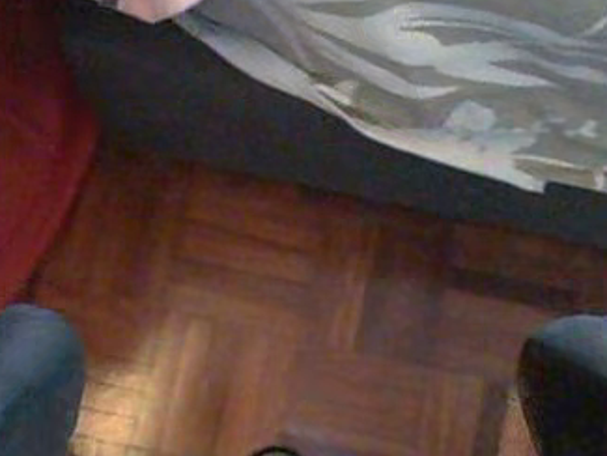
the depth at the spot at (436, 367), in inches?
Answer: about 26.7 in
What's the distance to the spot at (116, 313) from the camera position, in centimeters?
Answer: about 67.6 cm
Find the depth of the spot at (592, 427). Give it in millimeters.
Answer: about 85 mm
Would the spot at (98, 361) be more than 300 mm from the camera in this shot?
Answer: yes
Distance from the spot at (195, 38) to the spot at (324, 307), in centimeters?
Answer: about 29.7 cm
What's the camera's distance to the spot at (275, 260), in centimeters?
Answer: about 69.3 cm
